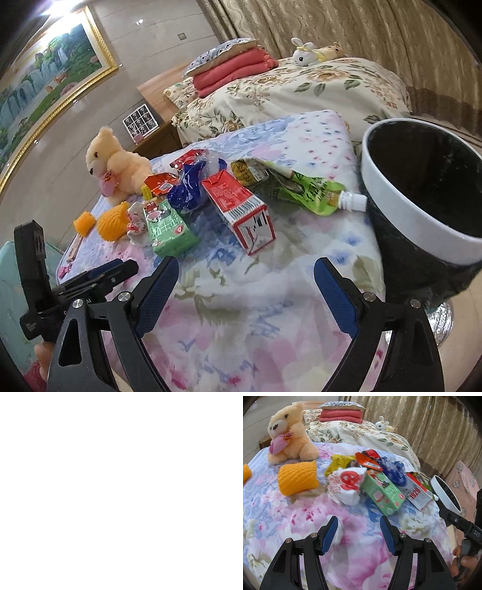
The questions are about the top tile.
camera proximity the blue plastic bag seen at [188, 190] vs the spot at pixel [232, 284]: the spot at pixel [232, 284]
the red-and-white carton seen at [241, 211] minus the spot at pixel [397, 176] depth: -5.6 cm
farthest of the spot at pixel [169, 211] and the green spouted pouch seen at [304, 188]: the spot at pixel [169, 211]
